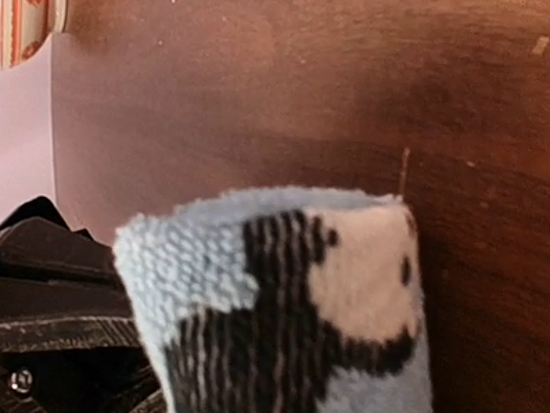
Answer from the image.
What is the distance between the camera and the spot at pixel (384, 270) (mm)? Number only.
60
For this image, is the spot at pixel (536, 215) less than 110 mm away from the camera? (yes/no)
yes
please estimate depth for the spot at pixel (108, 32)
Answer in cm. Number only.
25.2
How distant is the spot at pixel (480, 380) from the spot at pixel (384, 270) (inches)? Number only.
1.4
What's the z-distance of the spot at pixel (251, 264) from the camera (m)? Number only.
0.054
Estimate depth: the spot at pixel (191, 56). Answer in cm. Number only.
16.1
